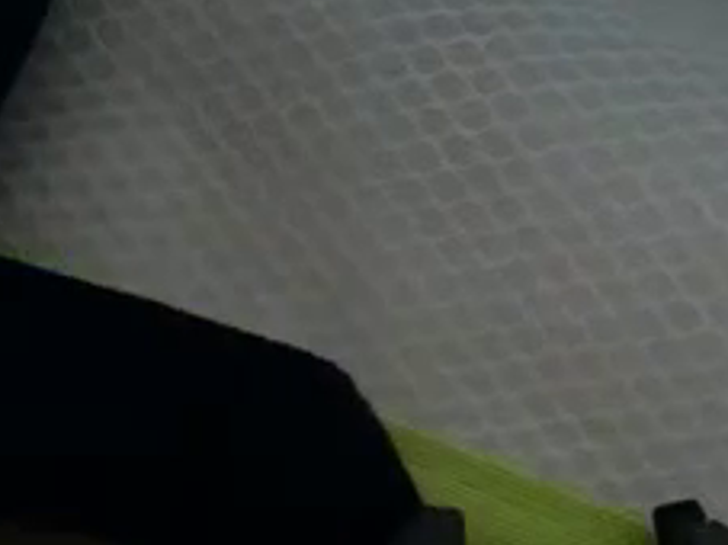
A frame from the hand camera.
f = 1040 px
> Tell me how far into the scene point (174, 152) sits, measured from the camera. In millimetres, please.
123 millimetres
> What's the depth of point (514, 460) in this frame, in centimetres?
11.0 centimetres
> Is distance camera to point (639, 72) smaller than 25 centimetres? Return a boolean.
true
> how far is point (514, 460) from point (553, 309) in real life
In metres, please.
0.017 metres
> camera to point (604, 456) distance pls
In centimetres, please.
10.9 centimetres
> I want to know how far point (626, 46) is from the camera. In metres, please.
0.123 metres
